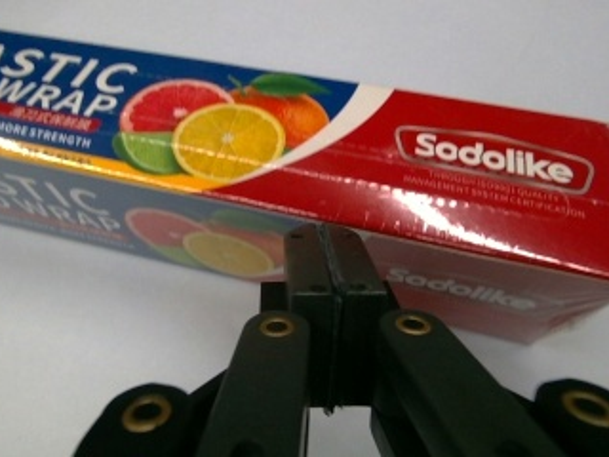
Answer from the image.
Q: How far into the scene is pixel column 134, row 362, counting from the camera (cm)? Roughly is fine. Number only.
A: 14
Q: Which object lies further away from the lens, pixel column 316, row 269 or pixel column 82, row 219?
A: pixel column 82, row 219
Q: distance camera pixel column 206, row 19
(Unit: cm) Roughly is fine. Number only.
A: 23
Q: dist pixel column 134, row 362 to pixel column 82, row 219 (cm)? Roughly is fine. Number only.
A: 5
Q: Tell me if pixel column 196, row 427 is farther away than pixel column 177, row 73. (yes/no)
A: no
